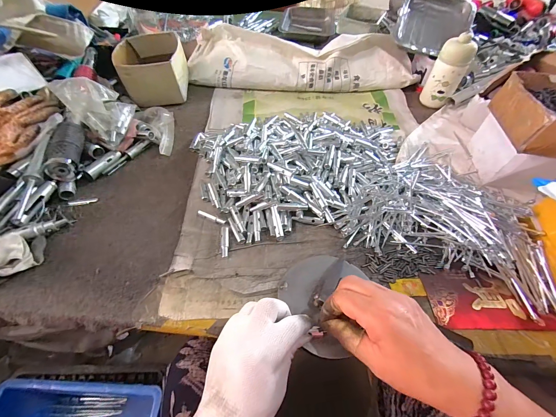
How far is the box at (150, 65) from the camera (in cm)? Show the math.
Opposite edges: (113, 64), (187, 64)
True size ≈ 18.0 cm
Size in pixels = 187 − 113 = 74 px
Focal length ≈ 260 px
Distance = focal length × true size ÷ size in pixels = 260 × 18.0 ÷ 74 = 63.2 cm
